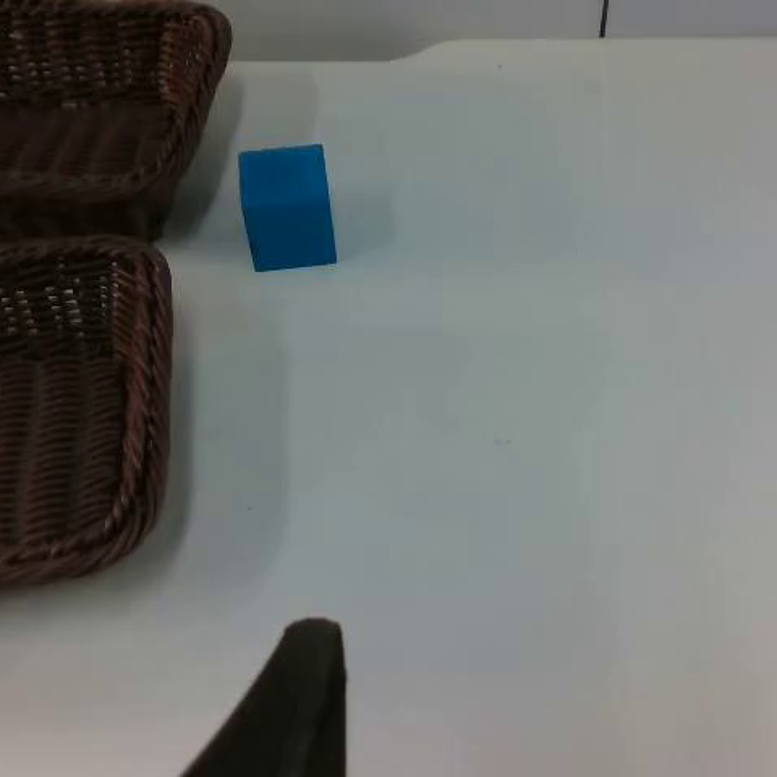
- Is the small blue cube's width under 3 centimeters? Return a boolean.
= false
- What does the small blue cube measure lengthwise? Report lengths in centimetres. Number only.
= 6.6
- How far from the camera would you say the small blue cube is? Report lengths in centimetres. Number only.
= 54.5
